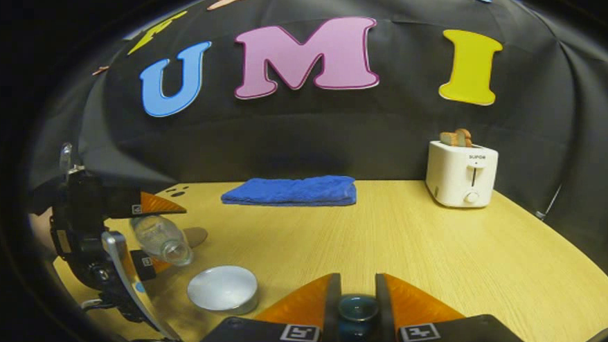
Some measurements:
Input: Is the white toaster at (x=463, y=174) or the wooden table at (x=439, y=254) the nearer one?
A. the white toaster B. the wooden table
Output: B.
